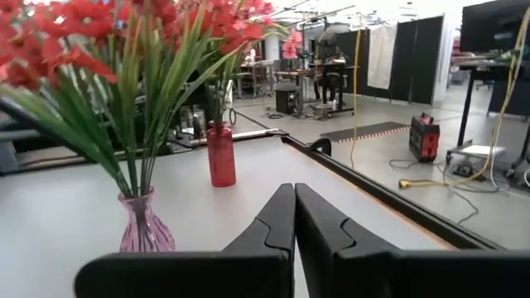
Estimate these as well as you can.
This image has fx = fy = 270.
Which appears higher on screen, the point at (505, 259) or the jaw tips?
The jaw tips.
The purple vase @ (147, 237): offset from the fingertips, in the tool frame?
Left by 0.150m, down by 0.143m, forward by 0.153m.
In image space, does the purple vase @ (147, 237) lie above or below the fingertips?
Below.
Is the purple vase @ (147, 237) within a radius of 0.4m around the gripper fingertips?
Yes.
